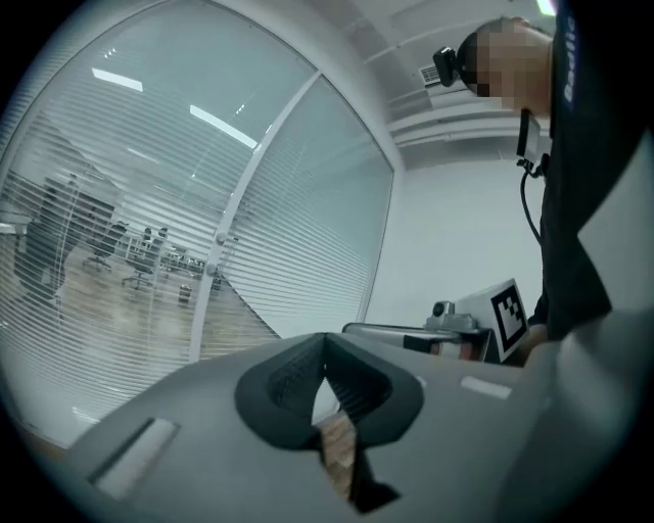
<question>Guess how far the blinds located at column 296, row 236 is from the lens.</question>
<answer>About 21.7 in.</answer>
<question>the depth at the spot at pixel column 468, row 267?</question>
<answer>26.1 in from the camera.</answer>
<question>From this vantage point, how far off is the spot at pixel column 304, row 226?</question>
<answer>About 22.4 in from the camera.</answer>
